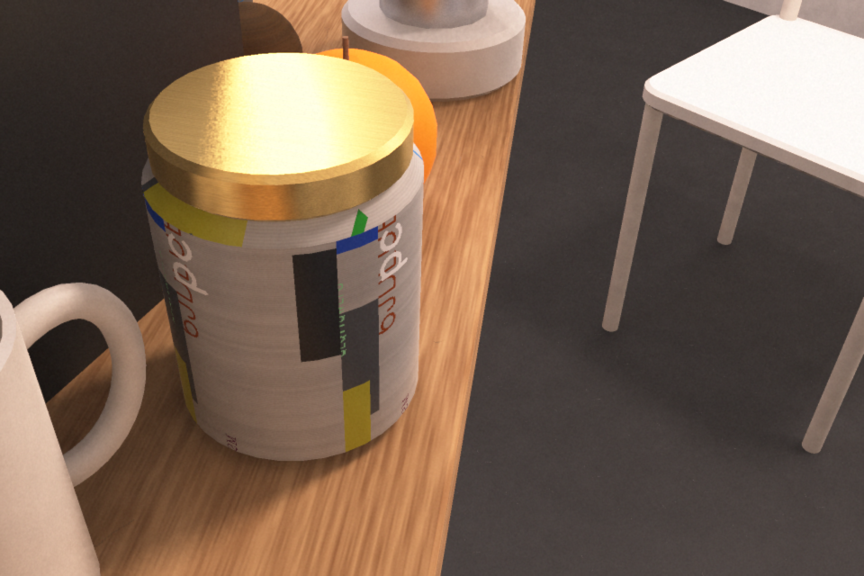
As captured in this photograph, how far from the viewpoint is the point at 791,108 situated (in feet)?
4.152

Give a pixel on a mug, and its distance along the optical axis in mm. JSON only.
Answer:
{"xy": [31, 442], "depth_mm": 215}

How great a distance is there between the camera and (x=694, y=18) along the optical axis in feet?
8.842

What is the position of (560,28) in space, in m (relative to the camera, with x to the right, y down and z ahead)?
(0.368, -0.745, 2.608)

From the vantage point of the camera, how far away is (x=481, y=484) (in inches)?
51.77

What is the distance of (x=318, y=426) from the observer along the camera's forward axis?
0.950 feet

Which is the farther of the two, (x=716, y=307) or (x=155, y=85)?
(x=716, y=307)

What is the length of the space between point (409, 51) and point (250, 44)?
0.086 metres

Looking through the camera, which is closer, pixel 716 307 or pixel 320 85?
pixel 320 85

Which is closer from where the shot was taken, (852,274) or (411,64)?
(411,64)

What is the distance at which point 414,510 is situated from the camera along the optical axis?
0.291 m

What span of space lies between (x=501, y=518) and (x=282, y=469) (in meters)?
1.012

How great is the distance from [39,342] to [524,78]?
84.46 inches

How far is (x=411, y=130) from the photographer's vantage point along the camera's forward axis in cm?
26.2

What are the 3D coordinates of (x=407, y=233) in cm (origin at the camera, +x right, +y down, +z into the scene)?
(-0.7, -1.6, 26.9)

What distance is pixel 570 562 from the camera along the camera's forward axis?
3.995 ft

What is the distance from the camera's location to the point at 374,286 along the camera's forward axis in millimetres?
266

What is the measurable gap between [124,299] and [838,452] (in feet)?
4.250
